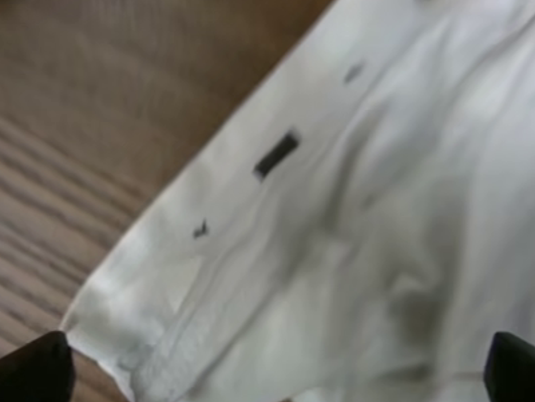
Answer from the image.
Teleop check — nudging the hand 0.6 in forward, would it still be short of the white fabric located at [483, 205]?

Yes.

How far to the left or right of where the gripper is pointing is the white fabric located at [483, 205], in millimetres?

Close to 56 mm to the right.

